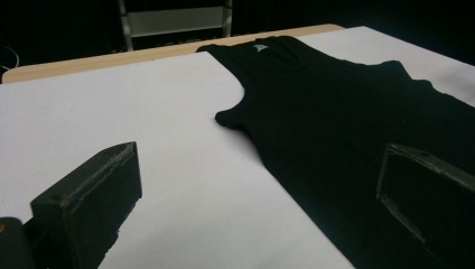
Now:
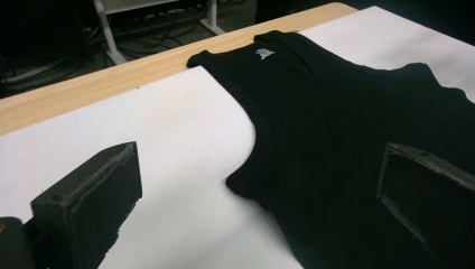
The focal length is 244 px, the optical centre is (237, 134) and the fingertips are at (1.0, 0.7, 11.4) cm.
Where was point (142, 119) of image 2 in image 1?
[154, 77]
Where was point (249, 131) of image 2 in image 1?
[240, 91]
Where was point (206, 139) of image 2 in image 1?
[204, 93]
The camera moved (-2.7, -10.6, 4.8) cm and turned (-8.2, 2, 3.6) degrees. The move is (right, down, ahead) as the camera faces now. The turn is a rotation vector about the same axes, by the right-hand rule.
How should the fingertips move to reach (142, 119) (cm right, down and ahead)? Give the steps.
Match in image 1: (154, 77)
Lens distortion: small
Without the rotation = (154, 77) rotated by (8.2, -2, -3.6) degrees = (136, 44)
Parallax in y = 44 - 119 = -75 px
Pixels from centre = 44 - 134 = -90 px
Depth = (focal length × move down - pixels from centre × move ahead) / parallax = (244 × (-10.6) - (-90) × 4.8) / (-75) = (-2586.4 - (-432)) / (-75) = -2154.4 / (-75) = 28.7 cm
Right of the camera = (x - centre x) × depth / focal length = (142 - 237) × 28.7 / 244 = -11.2 cm
Down from the camera = (y - centre y) × depth / focal length = (119 - 134) × 28.7 / 244 = -1.8 cm
Offset = (right, down, depth) - fingertips = (-11.2, -1.8, 28.7) - (1.0, 0.7, 11.4) = (-12.2, -2.5, 17.3) cm
Between the fingers? no
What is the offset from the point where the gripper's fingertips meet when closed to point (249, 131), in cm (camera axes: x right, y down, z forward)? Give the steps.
Match in image 1: (240, 91)
Lens distortion: small
Without the rotation = (240, 91) rotated by (8.2, -2, -3.6) degrees = (227, 54)
Parallax in y = 54 - 131 = -77 px
Pixels from centre = 54 - 134 = -80 px
Depth = (focal length × move down - pixels from centre × move ahead) / parallax = (244 × (-10.6) - (-80) × 4.8) / (-77) = (-2586.4 - (-384)) / (-77) = -2202.4 / (-77) = 28.6 cm
Right of the camera = (x - centre x) × depth / focal length = (249 - 237) × 28.6 / 244 = 1.4 cm
Down from the camera = (y - centre y) × depth / focal length = (131 - 134) × 28.6 / 244 = -0.4 cm
Offset = (right, down, depth) - fingertips = (1.4, -0.4, 28.6) - (1.0, 0.7, 11.4) = (0.4, -1.1, 17.2) cm
Between the fingers? no
